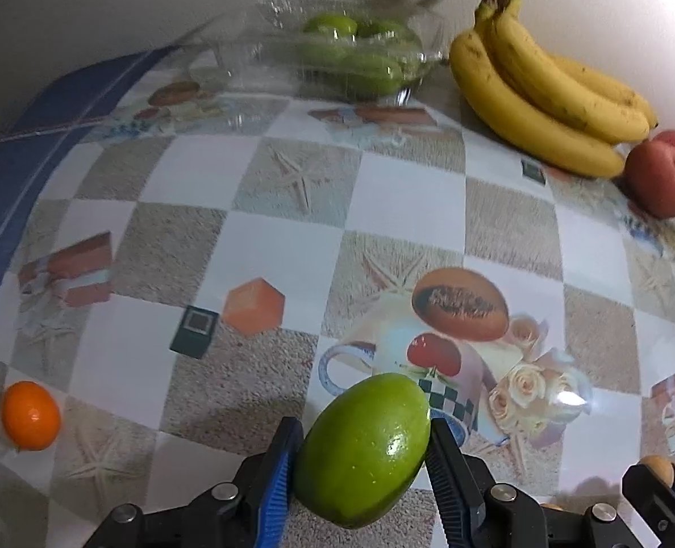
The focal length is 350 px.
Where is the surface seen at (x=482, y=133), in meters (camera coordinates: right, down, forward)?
(0.110, -0.115, 0.243)

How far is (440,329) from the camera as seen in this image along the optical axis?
0.163 meters

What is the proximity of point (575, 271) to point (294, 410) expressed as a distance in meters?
0.184

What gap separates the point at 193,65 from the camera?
0.293 meters

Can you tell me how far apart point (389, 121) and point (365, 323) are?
159mm

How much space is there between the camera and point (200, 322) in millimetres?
162

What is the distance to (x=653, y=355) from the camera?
0.157m

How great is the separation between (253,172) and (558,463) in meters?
0.238

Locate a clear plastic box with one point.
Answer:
(353, 55)

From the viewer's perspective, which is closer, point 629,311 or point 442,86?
point 629,311

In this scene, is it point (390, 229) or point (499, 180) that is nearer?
point (390, 229)

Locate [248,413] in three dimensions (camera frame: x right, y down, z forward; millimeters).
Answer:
(-40, 61, 143)

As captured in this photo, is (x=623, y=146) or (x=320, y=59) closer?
(x=320, y=59)

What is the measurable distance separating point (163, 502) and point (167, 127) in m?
0.251

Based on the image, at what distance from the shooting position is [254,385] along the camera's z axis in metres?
0.149

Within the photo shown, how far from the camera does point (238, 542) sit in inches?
2.19

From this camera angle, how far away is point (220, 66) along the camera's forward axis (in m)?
0.258

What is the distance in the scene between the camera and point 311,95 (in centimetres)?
25.5

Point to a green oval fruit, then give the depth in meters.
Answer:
[362, 448], 0.086 meters

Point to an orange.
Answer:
(29, 415)
